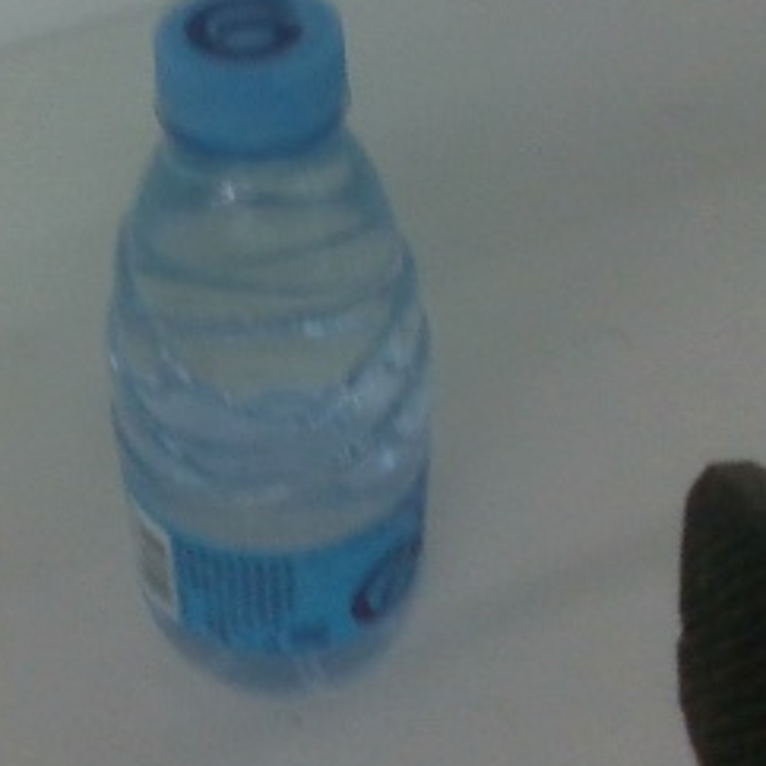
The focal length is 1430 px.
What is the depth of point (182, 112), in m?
0.244
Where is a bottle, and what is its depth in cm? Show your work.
Position in the image: (270, 555)
Opposite edges: (109, 335), (425, 335)
Size in the image = 425 - 109 = 316 px
Physical size ~ 6.2 cm
Depth = focal length * physical size / size in the image = 1430 * 6.2 / 316 = 28.1 cm
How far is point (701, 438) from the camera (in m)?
0.377
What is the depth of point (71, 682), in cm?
33.4
